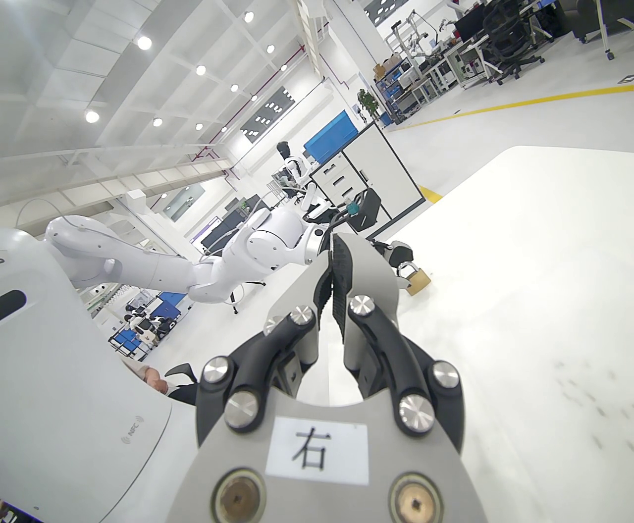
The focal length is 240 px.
Prompt: Hey, which is nearer the camera, the surface at 439,235 or the surface at 563,63? Answer in a sentence.
Response: In this photo, of the surface at 439,235 and the surface at 563,63, the one closer to the camera is the surface at 439,235.

Prompt: Would you say the surface at 186,166 sits under 9 m away from the camera? Return a boolean.
Response: true

Prompt: Does the camera see the surface at 485,162 at a greater distance than the surface at 136,172? Return a boolean.
Response: false

Prompt: Looking at this photo, what's the depth of the surface at 541,190? Answer in a sentence.
Response: The estimated depth of the surface at 541,190 from the camera is 0.37 m.

Prompt: Distance of the surface at 270,110 from the lens? Answer in a sentence.
Response: The surface at 270,110 lies at roughly 6.15 m from the camera.

Prompt: Give the 3D distance separating the surface at 439,235 and the surface at 136,172. Answer in a sentence.
Response: The 3D distance between the surface at 439,235 and the surface at 136,172 comes to 6.57 m.

